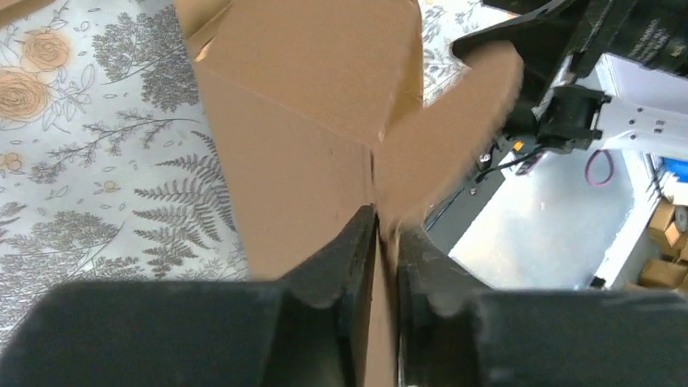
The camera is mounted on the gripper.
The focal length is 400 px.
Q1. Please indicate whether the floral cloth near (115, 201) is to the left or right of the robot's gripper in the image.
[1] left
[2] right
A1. 1

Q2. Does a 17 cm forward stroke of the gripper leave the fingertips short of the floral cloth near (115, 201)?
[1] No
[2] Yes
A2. 1

